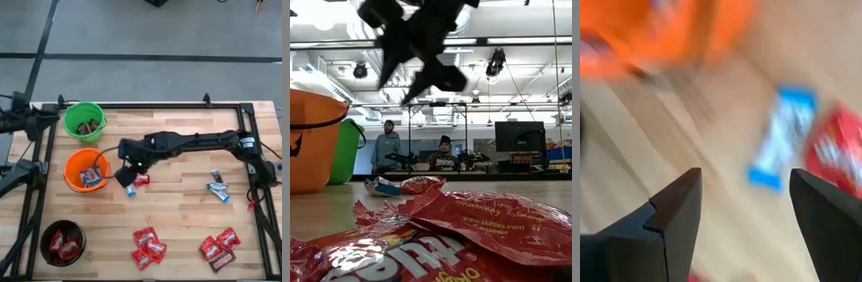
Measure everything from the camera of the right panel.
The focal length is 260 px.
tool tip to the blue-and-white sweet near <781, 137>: 117 millimeters.
